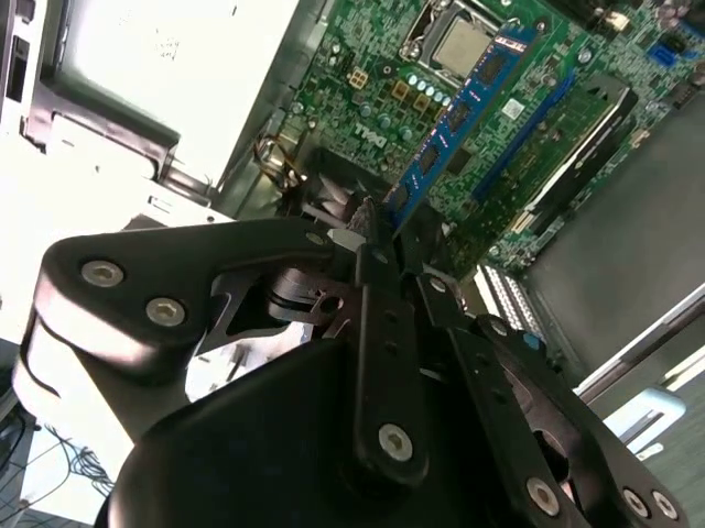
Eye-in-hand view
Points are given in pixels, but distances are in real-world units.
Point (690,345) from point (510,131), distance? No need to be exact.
It comes to 7 inches.
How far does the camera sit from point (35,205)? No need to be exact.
Roughly 8 inches from the viewpoint.
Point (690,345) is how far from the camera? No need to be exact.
Point (690,345) sits about 9 inches away.
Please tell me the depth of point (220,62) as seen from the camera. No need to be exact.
Close to 7 inches.
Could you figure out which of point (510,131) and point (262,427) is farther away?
Probably point (510,131).
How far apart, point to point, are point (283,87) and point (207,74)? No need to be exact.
6 inches or so.
